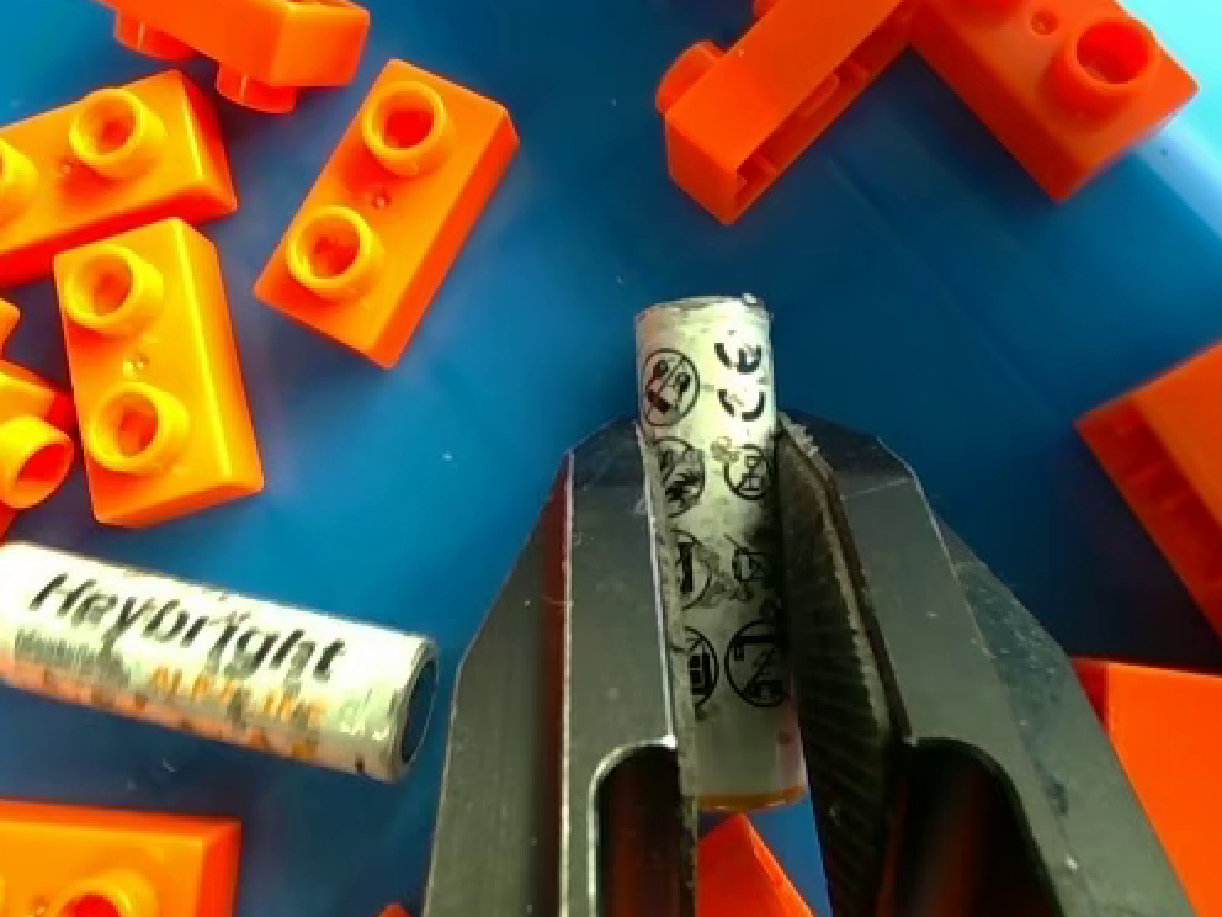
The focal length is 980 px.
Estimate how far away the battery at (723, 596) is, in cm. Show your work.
Actual size ≈ 4.6 cm
Opposite edges: (699, 299), (741, 808)
Size in the image = √((741 - 699)² + (808 - 299)²) = 511 px
Distance = focal length × actual size / size in the image = 980 × 4.6 / 511 = 8.8 cm
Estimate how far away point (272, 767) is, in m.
0.101
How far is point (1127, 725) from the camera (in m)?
0.081
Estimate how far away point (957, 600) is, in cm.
6.7
